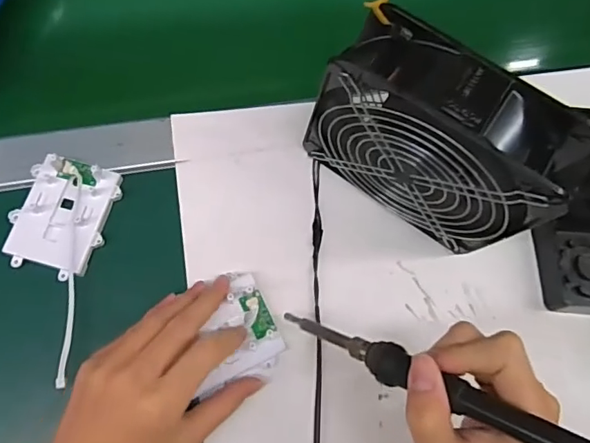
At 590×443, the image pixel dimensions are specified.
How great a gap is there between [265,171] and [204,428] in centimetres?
18.9

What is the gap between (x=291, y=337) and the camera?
38.1 cm

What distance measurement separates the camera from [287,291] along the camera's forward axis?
393 millimetres

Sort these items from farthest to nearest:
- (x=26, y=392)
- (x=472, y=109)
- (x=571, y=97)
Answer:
(x=571, y=97) > (x=26, y=392) > (x=472, y=109)

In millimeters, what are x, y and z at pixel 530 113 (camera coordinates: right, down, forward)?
(135, -65, 300)

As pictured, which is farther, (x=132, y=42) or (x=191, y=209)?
(x=132, y=42)

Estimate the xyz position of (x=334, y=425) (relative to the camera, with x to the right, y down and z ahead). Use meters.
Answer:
(0.024, 0.134, 0.373)

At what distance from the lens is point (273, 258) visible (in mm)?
401

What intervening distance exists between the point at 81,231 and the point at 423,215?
25.0 centimetres

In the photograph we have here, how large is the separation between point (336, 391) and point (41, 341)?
211mm

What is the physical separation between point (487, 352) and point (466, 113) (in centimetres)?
12.2

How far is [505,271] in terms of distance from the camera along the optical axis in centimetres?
42.0

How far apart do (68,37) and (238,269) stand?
462 millimetres

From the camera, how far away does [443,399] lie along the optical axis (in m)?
0.270

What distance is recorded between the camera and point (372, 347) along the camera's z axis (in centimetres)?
30.8

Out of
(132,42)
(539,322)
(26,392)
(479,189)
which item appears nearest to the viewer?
(479,189)

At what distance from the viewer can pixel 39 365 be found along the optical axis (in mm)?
368

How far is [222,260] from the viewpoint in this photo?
0.396m

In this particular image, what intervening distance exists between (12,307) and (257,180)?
0.666 feet

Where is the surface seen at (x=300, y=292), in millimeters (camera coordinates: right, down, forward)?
(1, 49, 392)

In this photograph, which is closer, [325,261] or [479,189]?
[479,189]

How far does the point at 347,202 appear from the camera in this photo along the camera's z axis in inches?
16.53
